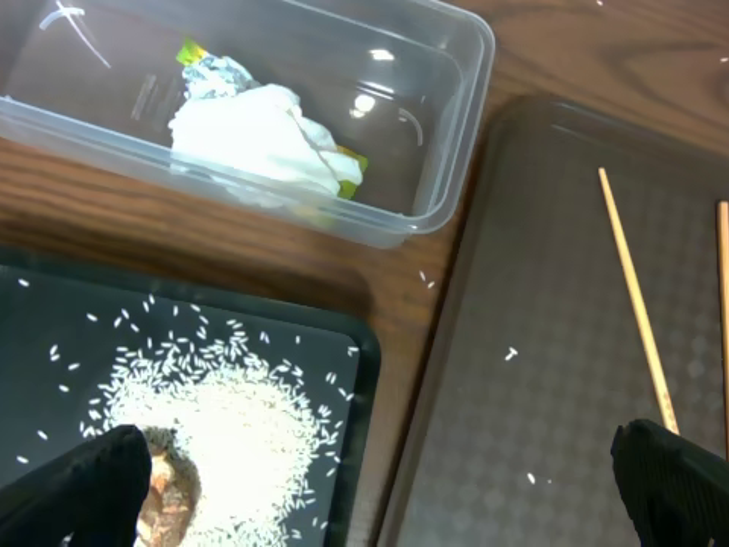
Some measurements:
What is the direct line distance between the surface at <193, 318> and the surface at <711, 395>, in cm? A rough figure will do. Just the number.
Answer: 37
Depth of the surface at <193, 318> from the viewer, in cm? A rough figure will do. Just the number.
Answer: 33
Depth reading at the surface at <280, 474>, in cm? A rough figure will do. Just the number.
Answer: 31
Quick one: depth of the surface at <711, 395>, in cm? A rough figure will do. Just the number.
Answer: 35
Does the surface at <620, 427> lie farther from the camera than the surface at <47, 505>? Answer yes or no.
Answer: yes
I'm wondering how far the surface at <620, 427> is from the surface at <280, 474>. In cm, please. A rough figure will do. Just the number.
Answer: 24
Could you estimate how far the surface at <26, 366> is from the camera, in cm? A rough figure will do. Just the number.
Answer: 31
